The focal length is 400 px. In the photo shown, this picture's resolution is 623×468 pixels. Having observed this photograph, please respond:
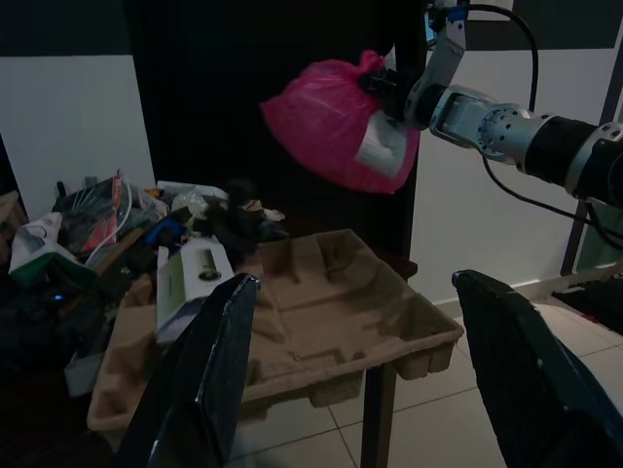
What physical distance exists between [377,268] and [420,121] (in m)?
0.201

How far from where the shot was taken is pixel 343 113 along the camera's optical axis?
1.427 feet

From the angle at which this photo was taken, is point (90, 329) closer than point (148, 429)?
No

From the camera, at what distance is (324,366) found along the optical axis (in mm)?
396

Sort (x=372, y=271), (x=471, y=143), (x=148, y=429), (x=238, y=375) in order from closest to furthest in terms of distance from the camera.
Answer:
1. (x=148, y=429)
2. (x=238, y=375)
3. (x=471, y=143)
4. (x=372, y=271)

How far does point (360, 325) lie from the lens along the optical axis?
0.448 metres

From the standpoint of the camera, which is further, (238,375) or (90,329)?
(90,329)

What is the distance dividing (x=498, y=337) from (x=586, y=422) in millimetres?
24

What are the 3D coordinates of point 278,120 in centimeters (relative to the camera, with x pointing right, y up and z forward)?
(-4.4, 13.3, 47.1)

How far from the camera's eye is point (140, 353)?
0.400 m

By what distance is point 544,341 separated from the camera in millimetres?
74

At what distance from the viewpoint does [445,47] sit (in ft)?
1.253

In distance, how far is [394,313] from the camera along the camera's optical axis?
45.6 cm

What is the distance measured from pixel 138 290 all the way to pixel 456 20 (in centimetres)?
45.5

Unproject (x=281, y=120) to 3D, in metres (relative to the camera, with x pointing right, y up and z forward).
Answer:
(-0.041, 0.132, 0.468)

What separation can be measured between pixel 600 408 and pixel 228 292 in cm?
7.3

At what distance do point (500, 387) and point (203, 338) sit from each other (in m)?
0.062

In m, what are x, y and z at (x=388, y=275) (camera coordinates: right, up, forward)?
(0.093, -0.055, 0.507)

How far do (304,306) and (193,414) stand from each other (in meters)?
0.432

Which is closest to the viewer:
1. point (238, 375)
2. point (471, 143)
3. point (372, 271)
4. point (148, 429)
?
point (148, 429)

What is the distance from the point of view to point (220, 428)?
0.244 feet

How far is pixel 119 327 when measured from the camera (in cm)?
42.1

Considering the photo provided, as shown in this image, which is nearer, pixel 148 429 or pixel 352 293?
pixel 148 429
